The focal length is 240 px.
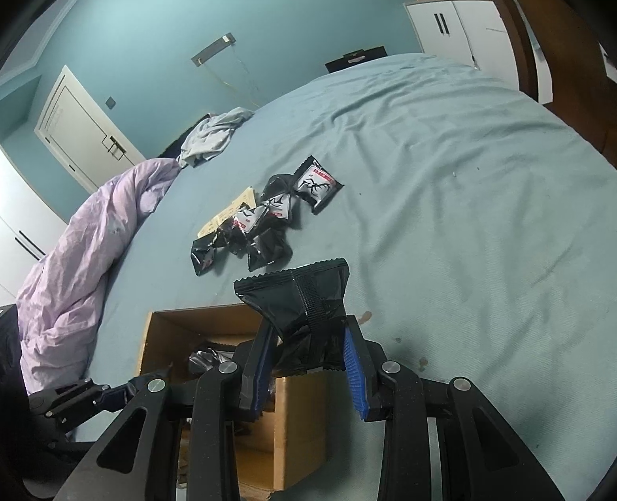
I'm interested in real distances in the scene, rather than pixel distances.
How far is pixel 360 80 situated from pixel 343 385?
729 millimetres

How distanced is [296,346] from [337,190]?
244 millimetres

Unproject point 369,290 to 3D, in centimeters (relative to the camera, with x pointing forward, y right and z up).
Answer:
(21.5, 5.5, -3.6)

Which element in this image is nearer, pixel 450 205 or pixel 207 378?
pixel 207 378

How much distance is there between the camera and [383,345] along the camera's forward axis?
182mm

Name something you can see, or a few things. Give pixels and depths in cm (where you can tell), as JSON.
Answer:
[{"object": "lilac duvet", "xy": [83, 245]}, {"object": "blue-green bed sheet", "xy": [466, 189], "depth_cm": 22.1}]

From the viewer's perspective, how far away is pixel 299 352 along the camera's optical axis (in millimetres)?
108

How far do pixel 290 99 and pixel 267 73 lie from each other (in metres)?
0.990

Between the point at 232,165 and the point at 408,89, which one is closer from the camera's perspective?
the point at 408,89

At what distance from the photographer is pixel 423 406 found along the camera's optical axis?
5.4 centimetres

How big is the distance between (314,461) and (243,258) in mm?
258

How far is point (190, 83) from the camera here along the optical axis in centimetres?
132.1

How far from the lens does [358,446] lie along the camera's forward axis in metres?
0.142

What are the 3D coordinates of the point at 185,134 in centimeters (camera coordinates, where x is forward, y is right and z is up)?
(154.6, -93.6, 90.3)

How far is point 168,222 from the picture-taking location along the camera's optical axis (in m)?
0.553

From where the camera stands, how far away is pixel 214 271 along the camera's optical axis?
33.4 centimetres

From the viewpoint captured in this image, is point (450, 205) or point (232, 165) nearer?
point (450, 205)

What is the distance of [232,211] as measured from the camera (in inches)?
15.82
